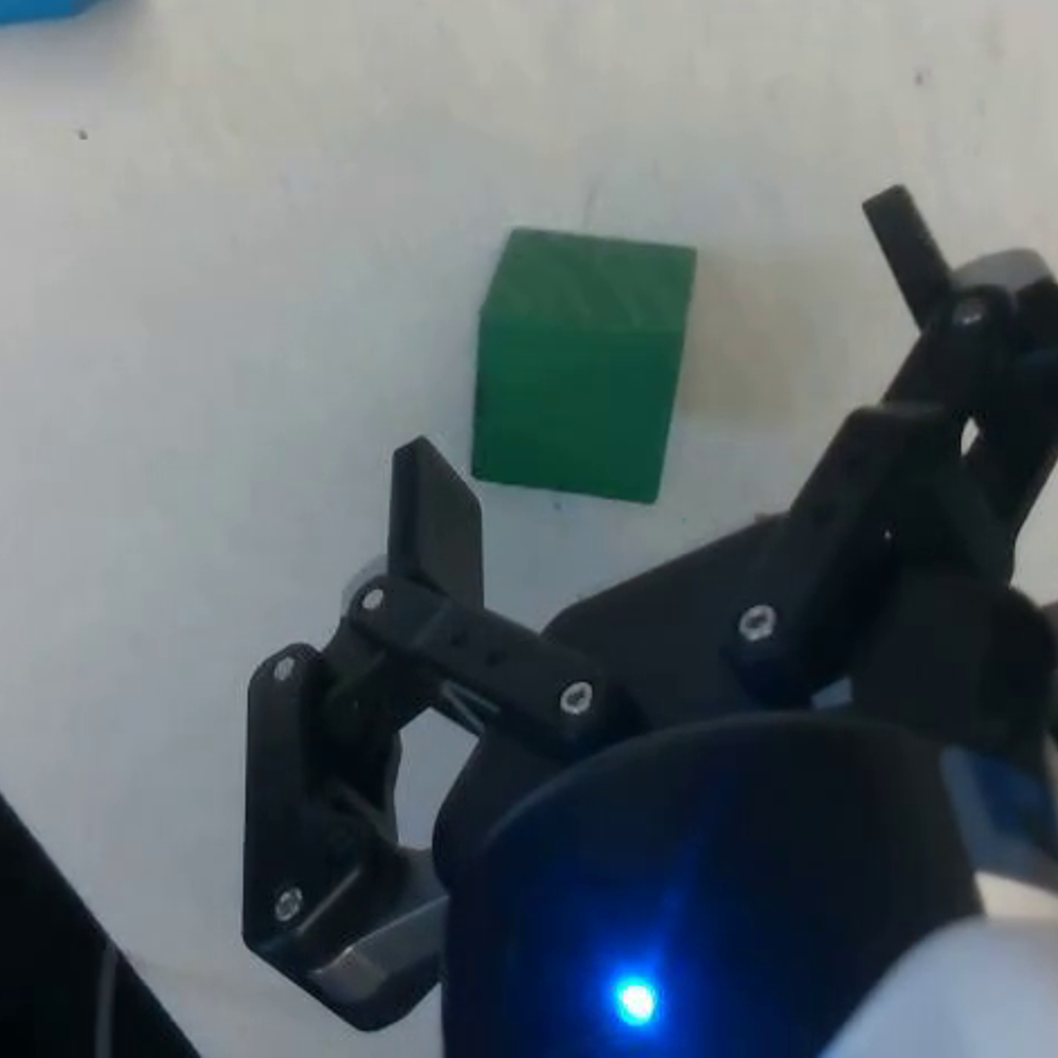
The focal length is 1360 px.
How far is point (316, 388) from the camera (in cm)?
40.3
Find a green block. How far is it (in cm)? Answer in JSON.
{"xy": [581, 368], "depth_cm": 32.6}
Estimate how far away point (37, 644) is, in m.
0.49
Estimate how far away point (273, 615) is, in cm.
45.9
